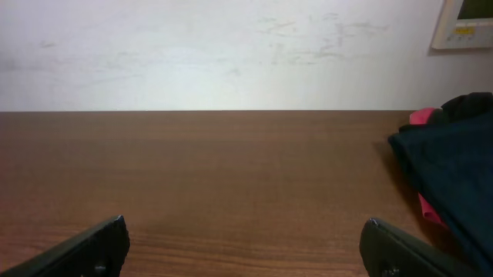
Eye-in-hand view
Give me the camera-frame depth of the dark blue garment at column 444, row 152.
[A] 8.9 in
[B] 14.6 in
[B] 14.6 in
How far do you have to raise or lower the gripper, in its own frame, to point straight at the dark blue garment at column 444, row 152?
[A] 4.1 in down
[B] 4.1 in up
[A] 4.1 in down
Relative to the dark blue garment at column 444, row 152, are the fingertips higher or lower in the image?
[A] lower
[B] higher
[A] lower
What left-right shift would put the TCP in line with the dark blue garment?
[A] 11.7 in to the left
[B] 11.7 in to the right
[B] 11.7 in to the right
